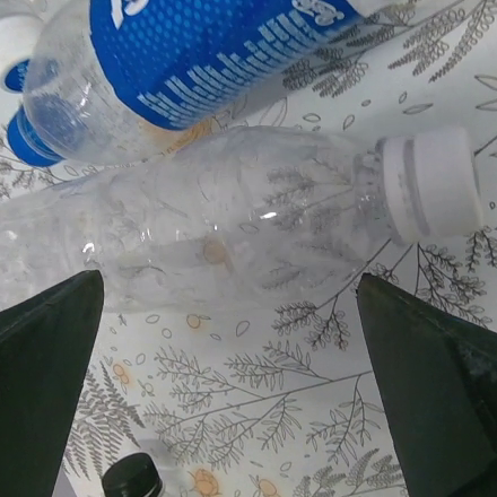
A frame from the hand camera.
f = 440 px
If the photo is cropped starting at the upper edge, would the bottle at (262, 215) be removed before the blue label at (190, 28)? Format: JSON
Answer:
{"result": "no"}
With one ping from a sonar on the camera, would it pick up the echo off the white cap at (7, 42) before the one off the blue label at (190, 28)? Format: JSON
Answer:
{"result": "no"}
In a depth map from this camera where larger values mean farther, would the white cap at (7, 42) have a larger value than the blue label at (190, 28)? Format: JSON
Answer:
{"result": "yes"}
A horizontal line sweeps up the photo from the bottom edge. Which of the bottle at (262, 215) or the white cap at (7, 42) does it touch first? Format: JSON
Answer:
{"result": "the bottle"}
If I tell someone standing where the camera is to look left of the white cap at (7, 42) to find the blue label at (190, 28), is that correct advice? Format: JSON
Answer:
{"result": "no"}
